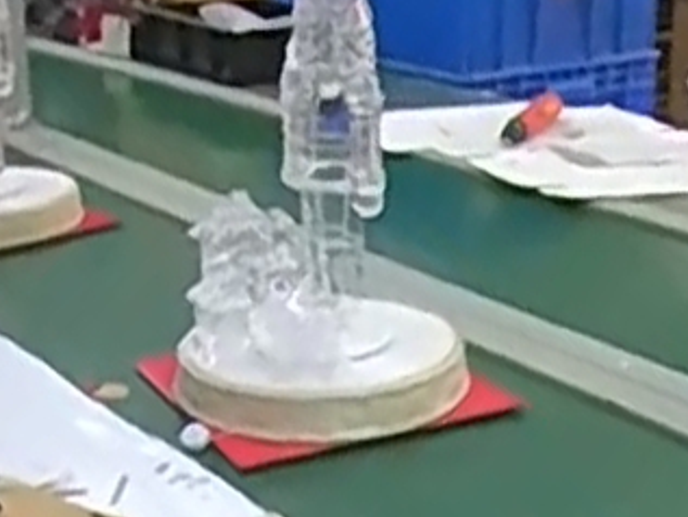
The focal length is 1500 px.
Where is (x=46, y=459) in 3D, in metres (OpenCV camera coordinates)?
(-0.213, 0.144, 1.072)

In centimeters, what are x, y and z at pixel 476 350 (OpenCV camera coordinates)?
(9.7, 6.7, 110.0)

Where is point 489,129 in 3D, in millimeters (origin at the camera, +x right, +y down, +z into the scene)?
(194, -172, 1999)

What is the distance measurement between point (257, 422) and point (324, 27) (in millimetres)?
280

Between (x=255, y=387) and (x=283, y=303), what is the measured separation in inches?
3.29

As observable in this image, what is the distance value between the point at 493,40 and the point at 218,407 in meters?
1.59

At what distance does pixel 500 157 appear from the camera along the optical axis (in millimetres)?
1833

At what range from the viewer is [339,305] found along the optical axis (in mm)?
1094

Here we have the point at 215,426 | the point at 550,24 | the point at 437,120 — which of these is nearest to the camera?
the point at 215,426

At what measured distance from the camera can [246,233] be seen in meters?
1.12

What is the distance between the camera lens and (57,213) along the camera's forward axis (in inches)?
61.23

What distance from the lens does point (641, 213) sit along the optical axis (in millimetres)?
1647

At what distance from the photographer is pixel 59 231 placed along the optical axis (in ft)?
5.15

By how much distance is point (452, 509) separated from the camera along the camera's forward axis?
3.501 feet

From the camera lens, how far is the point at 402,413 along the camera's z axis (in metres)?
1.07

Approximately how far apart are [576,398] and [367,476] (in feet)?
0.52

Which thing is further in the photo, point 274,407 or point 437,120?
point 437,120

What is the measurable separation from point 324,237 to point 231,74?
4.799ft

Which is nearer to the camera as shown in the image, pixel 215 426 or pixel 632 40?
pixel 215 426

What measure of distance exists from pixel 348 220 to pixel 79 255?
19.98 inches

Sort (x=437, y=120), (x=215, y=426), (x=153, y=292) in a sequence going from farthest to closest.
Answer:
1. (x=437, y=120)
2. (x=153, y=292)
3. (x=215, y=426)

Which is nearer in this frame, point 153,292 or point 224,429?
point 224,429

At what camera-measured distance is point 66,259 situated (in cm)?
153.4
